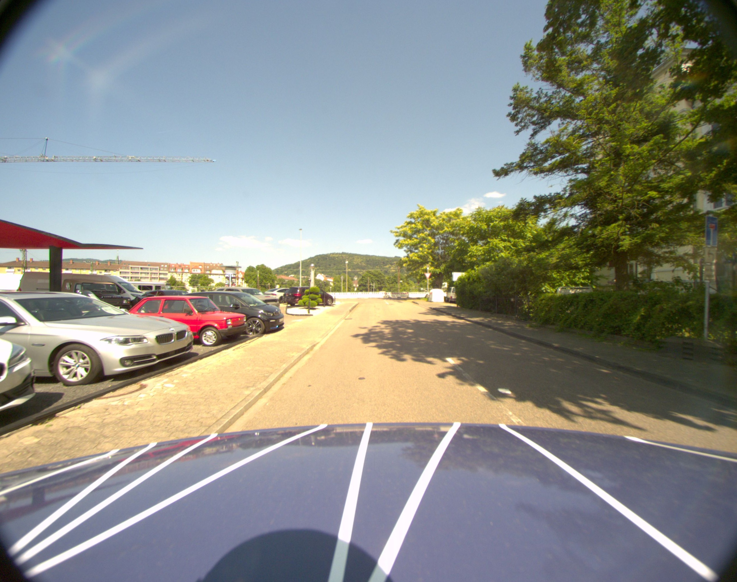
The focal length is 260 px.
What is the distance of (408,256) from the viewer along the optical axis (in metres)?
41.3

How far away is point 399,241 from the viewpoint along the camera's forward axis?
40.3m

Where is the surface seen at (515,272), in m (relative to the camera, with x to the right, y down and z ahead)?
(7.85, -1.15, 13.98)

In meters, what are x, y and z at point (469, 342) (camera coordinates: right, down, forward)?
(3.16, 1.53, 8.24)

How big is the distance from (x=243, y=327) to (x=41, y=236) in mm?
12352

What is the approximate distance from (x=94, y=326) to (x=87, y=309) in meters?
0.96

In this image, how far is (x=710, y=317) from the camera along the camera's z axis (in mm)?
5486

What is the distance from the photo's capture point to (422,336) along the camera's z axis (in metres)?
9.14

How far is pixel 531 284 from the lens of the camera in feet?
47.5

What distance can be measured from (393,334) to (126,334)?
24.0 ft

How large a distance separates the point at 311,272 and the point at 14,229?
2341 cm

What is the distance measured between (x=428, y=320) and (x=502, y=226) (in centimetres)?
1625

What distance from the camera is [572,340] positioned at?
8175 mm

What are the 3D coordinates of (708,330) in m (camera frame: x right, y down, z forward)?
(7.49, 0.80, 5.72)

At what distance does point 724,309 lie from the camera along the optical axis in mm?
5218

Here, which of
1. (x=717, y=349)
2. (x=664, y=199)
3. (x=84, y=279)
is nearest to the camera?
(x=717, y=349)

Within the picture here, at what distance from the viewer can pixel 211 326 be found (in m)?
6.73

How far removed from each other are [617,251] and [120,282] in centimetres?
2771

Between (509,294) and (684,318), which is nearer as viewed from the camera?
(684,318)

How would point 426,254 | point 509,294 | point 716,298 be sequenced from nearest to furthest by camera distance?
point 716,298 < point 509,294 < point 426,254

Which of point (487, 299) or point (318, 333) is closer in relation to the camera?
point (318, 333)

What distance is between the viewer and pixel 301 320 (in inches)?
583
